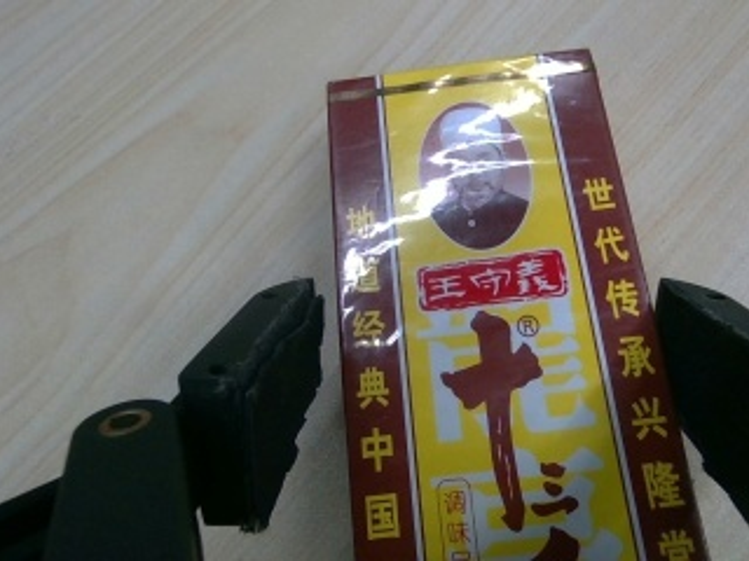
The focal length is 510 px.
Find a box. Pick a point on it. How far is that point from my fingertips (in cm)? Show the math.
Where the fingertips would meet: at (486, 309), depth ~ 11.2 cm
Box: at (513, 438), depth ~ 8.9 cm
Ahead = object depth - fingertip depth = 8.9 - 11.2 = -2.3 cm
Right of the fingertips ~ 0.3 cm
Down from the fingertips ~ 2.1 cm
Distance = sqrt(ahead**2 + right**2 + down**2) = sqrt((-2.3)**2 + 0.3**2 + 2.1**2) = 3.1 cm
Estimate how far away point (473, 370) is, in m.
0.09
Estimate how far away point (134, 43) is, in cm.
14.8
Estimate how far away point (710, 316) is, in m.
0.08
